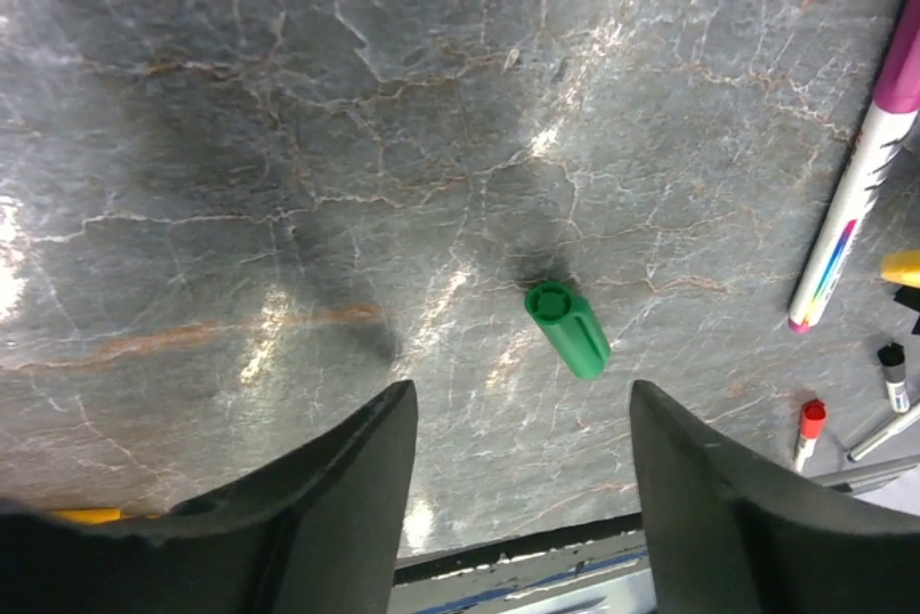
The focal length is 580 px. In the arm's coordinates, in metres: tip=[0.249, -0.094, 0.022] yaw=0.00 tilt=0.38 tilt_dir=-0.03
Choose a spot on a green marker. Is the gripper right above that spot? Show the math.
Green marker: pixel (558, 309)
Where the gripper would land: (500, 343)
Gap right in the picture ≈ 0.014 m
Gap up in the picture ≈ 0.015 m
Picture right, in the arm's axes = (cos(yaw), sin(yaw)) = (cos(0.00), sin(0.00)) = (1.000, 0.000)
Picture up, in the arm's axes = (-sin(yaw), cos(yaw)) = (0.000, 1.000)
Move = gap right * picture right + gap up * picture up = 0.014 * (1.000, 0.000) + 0.015 * (0.000, 1.000) = (0.014, 0.015) m
New position = tip + move = (0.249, -0.094) + (0.014, 0.015) = (0.263, -0.079) m
Length of the move = sqrt(0.014^2 + 0.015^2) = 0.021 m
Lined up (within 0.02 m)? 0.021 >= 0.02, so no
